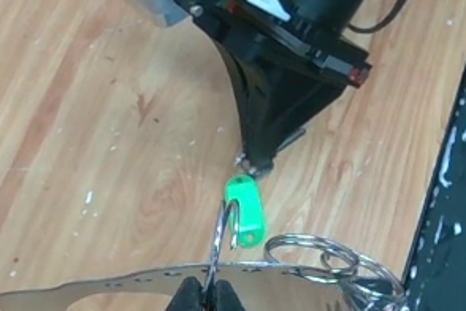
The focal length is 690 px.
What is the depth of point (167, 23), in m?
0.329
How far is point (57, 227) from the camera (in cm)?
45.7
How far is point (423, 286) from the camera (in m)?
0.439
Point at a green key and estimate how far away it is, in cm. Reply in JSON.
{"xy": [240, 189], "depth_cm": 46.0}
